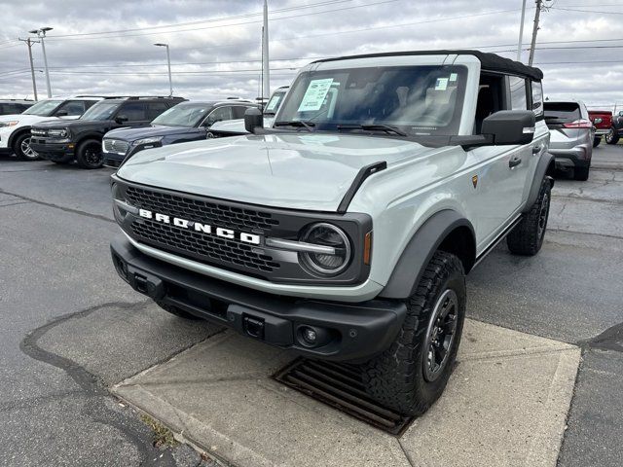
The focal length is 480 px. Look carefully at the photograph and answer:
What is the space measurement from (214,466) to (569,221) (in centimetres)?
630

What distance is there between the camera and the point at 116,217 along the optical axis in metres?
3.05

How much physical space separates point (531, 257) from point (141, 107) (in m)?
10.4

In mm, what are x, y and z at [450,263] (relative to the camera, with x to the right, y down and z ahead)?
(717, 153, 2504)

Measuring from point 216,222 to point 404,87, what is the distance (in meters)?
1.80

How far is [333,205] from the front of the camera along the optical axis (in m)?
1.98

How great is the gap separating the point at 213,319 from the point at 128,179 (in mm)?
976

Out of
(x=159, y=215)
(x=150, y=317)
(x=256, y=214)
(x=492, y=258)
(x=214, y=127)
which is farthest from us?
(x=214, y=127)

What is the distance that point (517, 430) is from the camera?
246 centimetres

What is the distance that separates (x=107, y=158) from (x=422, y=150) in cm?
804

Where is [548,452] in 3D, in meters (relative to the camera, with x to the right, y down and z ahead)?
(1.13, 1.05, 2.31)

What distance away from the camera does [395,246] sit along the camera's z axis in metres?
2.14

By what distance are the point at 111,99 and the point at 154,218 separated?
11503 millimetres

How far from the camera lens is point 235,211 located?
2182 mm

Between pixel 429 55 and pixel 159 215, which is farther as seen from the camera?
pixel 429 55

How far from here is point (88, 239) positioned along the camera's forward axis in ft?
19.2

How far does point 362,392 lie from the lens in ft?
9.18

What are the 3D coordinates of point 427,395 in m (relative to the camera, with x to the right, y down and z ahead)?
(0.61, 0.85, 2.53)

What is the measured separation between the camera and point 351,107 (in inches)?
137

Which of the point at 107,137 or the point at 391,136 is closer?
the point at 391,136

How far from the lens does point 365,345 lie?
6.72ft

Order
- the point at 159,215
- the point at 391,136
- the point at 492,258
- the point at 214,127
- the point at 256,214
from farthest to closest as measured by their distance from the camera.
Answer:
the point at 214,127 → the point at 492,258 → the point at 391,136 → the point at 159,215 → the point at 256,214

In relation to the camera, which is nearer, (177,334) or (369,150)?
(369,150)
